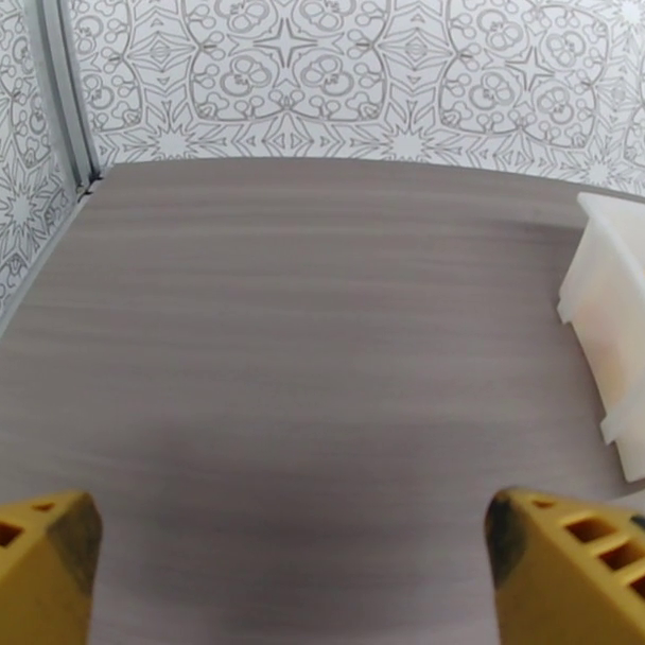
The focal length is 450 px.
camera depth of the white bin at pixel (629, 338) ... 0.174 metres
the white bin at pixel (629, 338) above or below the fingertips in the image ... above
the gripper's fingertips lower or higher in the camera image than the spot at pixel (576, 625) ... higher
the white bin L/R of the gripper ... right
